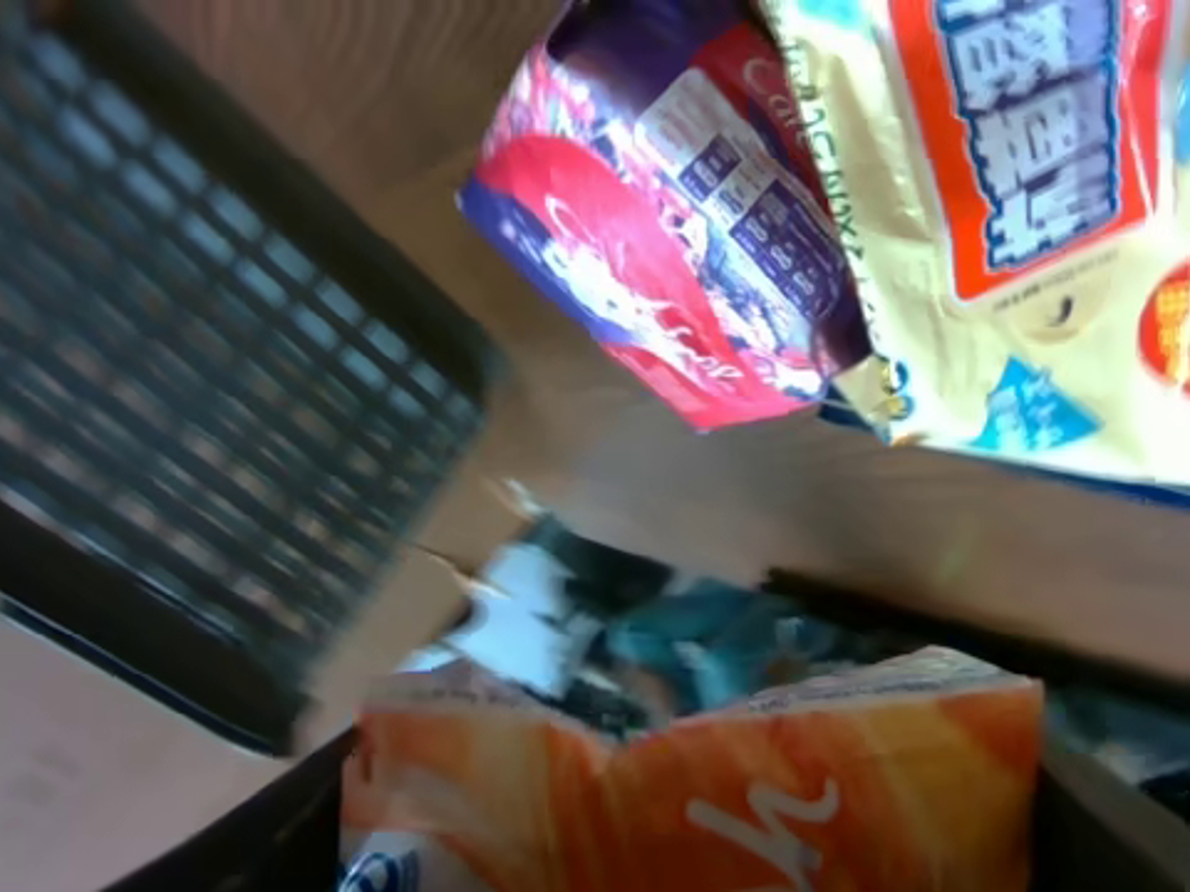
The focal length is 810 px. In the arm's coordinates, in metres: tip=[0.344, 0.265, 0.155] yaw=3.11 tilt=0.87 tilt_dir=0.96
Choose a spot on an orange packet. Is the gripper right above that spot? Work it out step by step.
Orange packet: at (710, 747)
Going straight down, the gripper lands at: (1089, 102)
Offset right in the image ≈ 0.002 m
Offset up in the image ≈ 0.023 m (as if seen from straight overhead; perspective puts the point's pixel below the landing spot)
Image right, in the arm's axes = (cos(yaw), sin(yaw)) = (cos(3.11), sin(3.11)) = (-1.000, 0.032)
Image up, in the arm's axes = (-sin(yaw), cos(yaw)) = (-0.032, -1.000)
Move = offset right × image right + offset up × image up = 0.002 × (-1.000, 0.032) + 0.023 × (-0.032, -1.000) = (-0.003, -0.023) m
New position = tip + move = (0.344, 0.265) + (-0.003, -0.023) = (0.341, 0.242) m
Length of the move = √((-0.003)² + (-0.023)²) = 0.023 m
Lined up (within 0.02 m)? 0.023 ≥ 0.02, so no
